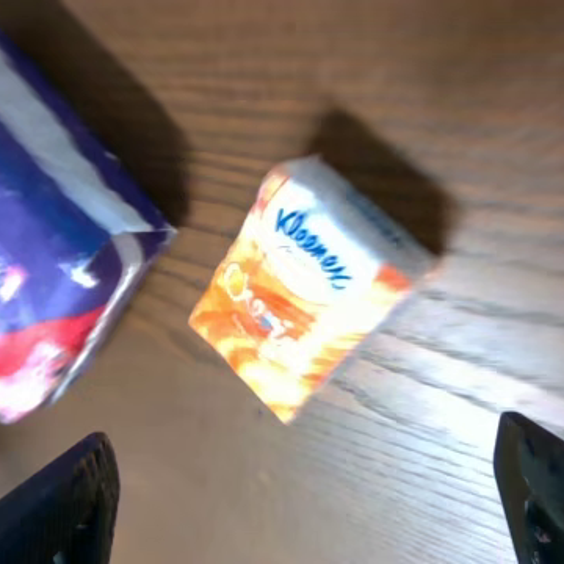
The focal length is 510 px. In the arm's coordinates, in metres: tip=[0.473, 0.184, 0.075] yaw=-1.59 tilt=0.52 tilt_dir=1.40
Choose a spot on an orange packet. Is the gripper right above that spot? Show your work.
Orange packet: pixel (321, 265)
Going straight down, the gripper lands at: (423, 309)
Error right in the image ~ -0.022 m
Error up in the image ~ 0.020 m
Image right, in the arm's axes = (cos(yaw), sin(yaw)) = (cos(-1.59), sin(-1.59)) = (-0.019, -1.000)
Image up, in the arm's axes = (-sin(yaw), cos(yaw)) = (1.000, -0.019)
Move = error right * image right + error up * image up = -0.022 * (-0.019, -1.000) + 0.020 * (1.000, -0.019) = (0.020, 0.022) m
Target = tip + move = (0.473, 0.184) + (0.020, 0.022) = (0.493, 0.206) m
Length of the move = sqrt(0.020**2 + 0.022**2) = 0.030 m
Lined up (within 0.02 m)? 0.030 >= 0.02, so no
